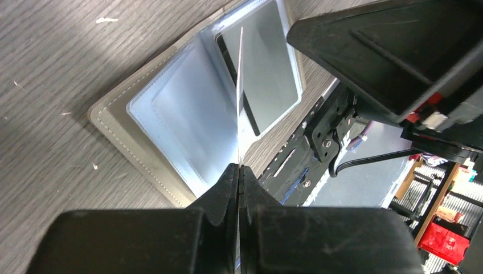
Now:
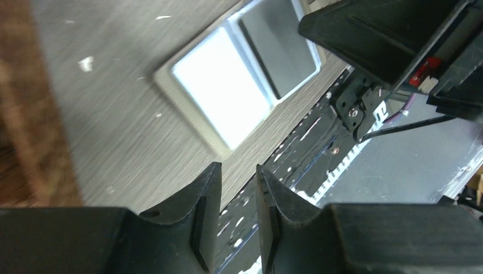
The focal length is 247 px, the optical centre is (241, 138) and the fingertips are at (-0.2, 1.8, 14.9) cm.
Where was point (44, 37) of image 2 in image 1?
out of view
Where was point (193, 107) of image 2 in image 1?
[152, 153]
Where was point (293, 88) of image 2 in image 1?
[273, 122]
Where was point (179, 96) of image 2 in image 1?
[128, 138]
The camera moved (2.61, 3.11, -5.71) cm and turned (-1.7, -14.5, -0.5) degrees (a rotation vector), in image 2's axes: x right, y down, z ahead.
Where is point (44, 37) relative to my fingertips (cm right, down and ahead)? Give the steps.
Match in image 1: out of view, so can't triangulate
Depth ≈ 15.8 cm
Right of the camera ≈ -12.8 cm
Down from the camera ≈ -6.5 cm
Offset = (right, down, depth) − fingertips = (-12.8, -6.5, 15.8) − (-0.2, 1.8, 14.9) = (-12.6, -8.3, 0.9) cm
Between the fingers? no
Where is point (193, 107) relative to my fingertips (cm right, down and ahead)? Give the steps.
Match in image 1: (152, 153)
Lens distortion: small
With the camera's turn undone = (152, 153) rotated by (1.7, 14.5, 0.5) degrees = (218, 145)
Shift in y = 145 − 107 = 38 px
Pixels from centre = 145 − 138 = 7 px
Depth = (focal length × move down − pixels from centre × move ahead) ÷ shift = (247 × 3.11 − 7 × (-5.71)) ÷ 38 = (768.17 − (-39.97)) ÷ 38 = 808.14 ÷ 38 = 21.3 cm
Right of the camera = (x − centre x) × depth ÷ focal length = (193 − 241) × 21.3 ÷ 247 = -4.1 cm
Down from the camera = (y − centre y) × depth ÷ focal length = (107 − 138) × 21.3 ÷ 247 = -2.7 cm
Offset = (right, down, depth) − fingertips = (-4.1, -2.7, 21.3) − (-0.2, 1.8, 14.9) = (-3.9, -4.5, 6.4) cm
Between the fingers? no
